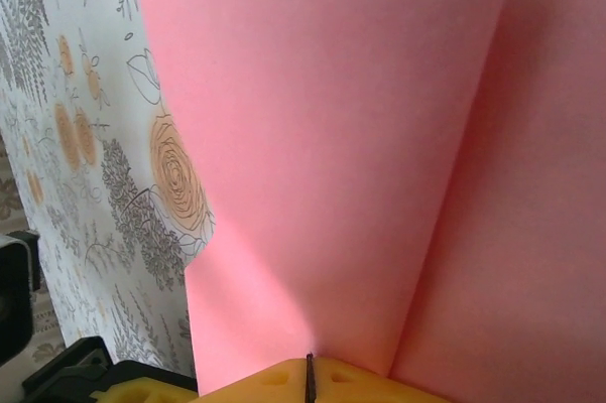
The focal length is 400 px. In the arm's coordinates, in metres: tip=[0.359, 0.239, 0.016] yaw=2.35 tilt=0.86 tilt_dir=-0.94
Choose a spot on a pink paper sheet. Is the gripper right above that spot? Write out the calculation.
Pink paper sheet: at (330, 104)
Spot straight below the gripper: (324, 366)
Error right in the picture ≈ 0.005 m
Error up in the picture ≈ 0.061 m
Picture right, in the arm's axes = (cos(yaw), sin(yaw)) = (cos(2.35), sin(2.35)) = (-0.703, 0.711)
Picture up, in the arm's axes = (-sin(yaw), cos(yaw)) = (-0.711, -0.703)
Move = error right × picture right + error up × picture up = 0.005 × (-0.703, 0.711) + 0.061 × (-0.711, -0.703) = (-0.047, -0.039) m
New position = tip + move = (0.359, 0.239) + (-0.047, -0.039) = (0.312, 0.200) m
Length of the move = √((-0.047)² + (-0.039)²) = 0.061 m
Lined up (within 0.02 m)? 0.061 ≥ 0.02, so no
